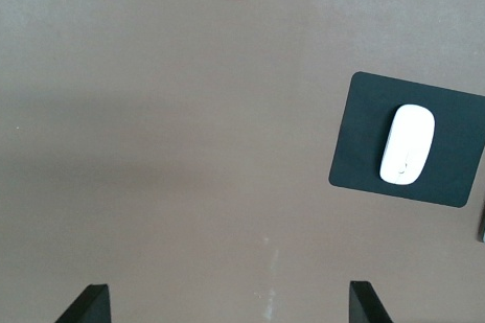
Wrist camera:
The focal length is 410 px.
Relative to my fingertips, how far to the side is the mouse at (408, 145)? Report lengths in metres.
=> 0.213 m right
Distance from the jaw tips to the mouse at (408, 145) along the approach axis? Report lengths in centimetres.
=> 38.3 cm
